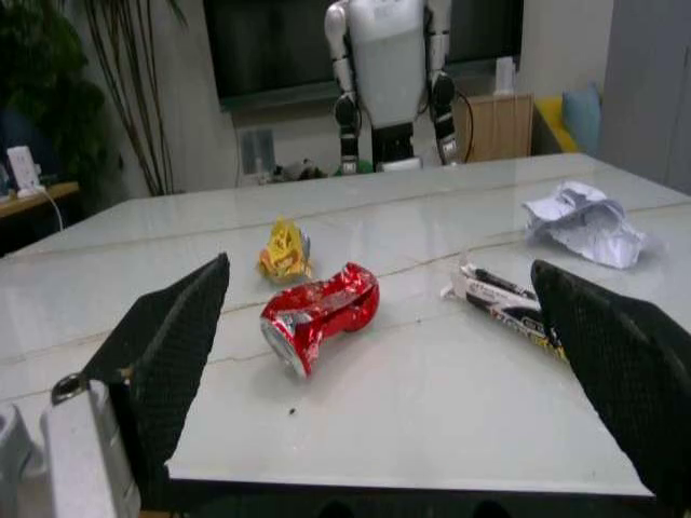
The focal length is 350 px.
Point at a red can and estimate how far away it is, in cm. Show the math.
Pixel: (320, 313)
Endpoints: (274, 351), (366, 269)
Apparent size = √((366 - 274)² + (351 - 269)²) = 123 px
Actual size ≈ 11.6 cm
Distance from the camera = focal length · actual size / apparent size = 350 · 11.6 / 123 = 33.0 cm
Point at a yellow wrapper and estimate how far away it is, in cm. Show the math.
Pixel: (285, 251)
Endpoints: (281, 217), (285, 282)
Apparent size = √((285 - 281)² + (282 - 217)²) = 65 px
Actual size ≈ 9.4 cm
Distance from the camera = focal length · actual size / apparent size = 350 · 9.4 / 65 = 50.6 cm
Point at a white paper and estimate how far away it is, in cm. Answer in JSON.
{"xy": [583, 221], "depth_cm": 43.0}
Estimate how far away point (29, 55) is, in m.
2.20
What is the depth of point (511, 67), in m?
2.04
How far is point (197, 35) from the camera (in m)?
2.42
